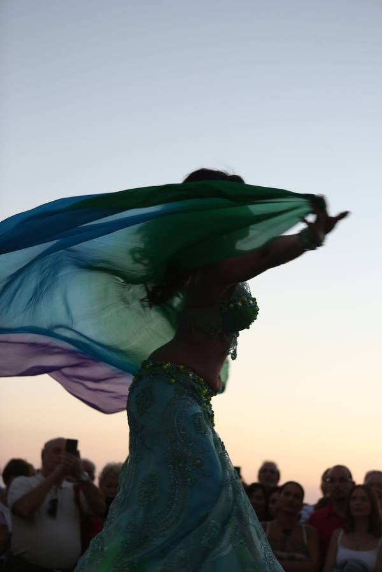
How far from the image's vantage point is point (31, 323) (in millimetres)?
3842

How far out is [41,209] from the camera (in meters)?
3.53

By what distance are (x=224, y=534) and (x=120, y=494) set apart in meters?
0.49

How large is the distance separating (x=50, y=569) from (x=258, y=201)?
116 inches

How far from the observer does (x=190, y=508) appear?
9.73 feet

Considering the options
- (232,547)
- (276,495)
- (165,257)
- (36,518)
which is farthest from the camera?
(276,495)

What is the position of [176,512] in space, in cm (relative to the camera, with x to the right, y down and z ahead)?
(-5, 83, 297)

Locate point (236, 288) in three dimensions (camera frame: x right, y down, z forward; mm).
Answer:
(196, 10, 3502)

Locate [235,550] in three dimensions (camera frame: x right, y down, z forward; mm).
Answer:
(159, 940, 2877)

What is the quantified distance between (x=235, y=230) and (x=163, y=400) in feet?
2.44

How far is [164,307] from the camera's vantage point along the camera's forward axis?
393 cm

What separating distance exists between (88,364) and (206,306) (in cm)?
109

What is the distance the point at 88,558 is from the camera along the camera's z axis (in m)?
3.07

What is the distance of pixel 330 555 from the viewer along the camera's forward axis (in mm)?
5578

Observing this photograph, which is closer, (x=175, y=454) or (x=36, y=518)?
(x=175, y=454)

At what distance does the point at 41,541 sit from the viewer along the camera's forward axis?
16.6ft

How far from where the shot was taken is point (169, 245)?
3.36 meters

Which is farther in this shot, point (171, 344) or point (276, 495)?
point (276, 495)

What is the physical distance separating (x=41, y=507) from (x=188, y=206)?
2682 millimetres

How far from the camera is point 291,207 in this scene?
10.9 ft

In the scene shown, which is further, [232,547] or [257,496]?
[257,496]

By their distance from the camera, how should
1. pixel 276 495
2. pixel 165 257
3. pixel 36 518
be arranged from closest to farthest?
pixel 165 257 < pixel 36 518 < pixel 276 495

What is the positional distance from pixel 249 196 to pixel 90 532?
2.88 meters
